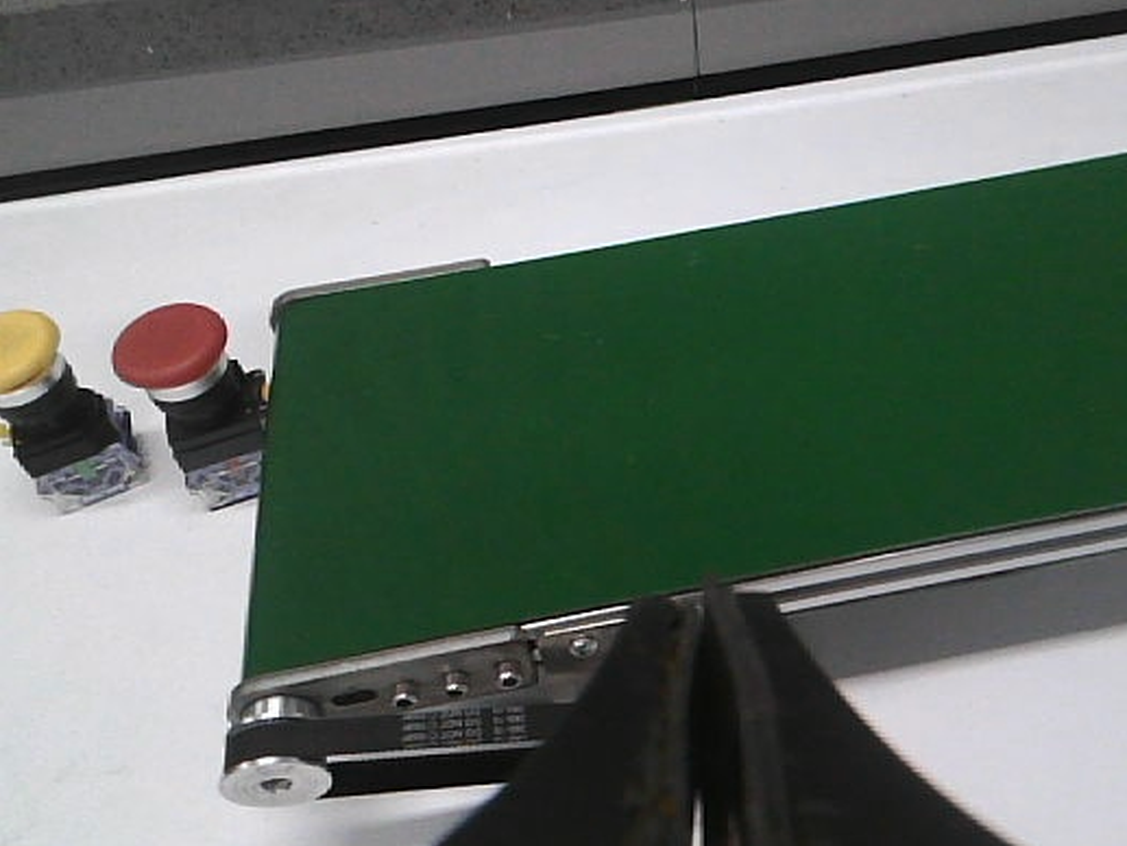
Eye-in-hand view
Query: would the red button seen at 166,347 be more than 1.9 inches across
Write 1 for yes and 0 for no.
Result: 0
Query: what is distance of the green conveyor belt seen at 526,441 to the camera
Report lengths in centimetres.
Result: 33.8 centimetres.
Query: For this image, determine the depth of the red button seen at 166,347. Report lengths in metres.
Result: 0.368 metres.
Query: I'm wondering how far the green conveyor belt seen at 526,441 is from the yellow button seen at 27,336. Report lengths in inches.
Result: 7.3 inches.
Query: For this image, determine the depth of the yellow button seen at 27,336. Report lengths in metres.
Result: 0.375 metres.
